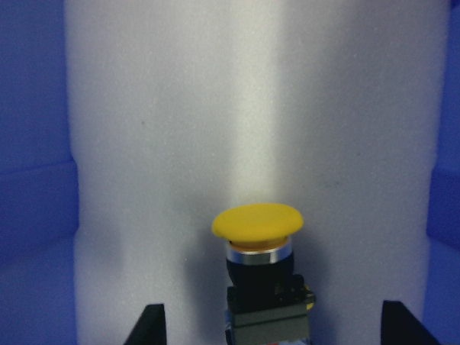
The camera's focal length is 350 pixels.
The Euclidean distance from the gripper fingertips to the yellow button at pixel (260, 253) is 3.6 centimeters.
